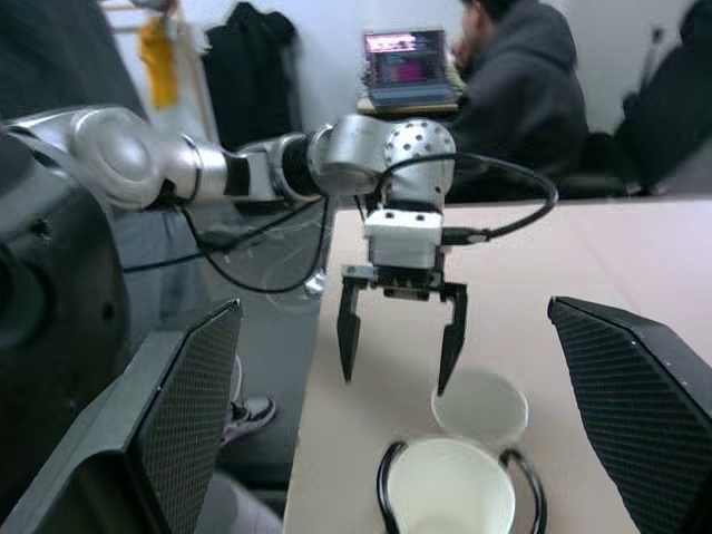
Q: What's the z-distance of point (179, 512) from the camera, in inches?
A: 2.6 in
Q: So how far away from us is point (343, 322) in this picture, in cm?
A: 34.3 cm
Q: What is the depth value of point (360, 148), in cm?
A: 36.2 cm
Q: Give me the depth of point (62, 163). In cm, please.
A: 26.1 cm
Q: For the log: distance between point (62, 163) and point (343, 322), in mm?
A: 215 mm
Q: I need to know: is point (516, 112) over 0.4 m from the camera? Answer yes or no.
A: Yes
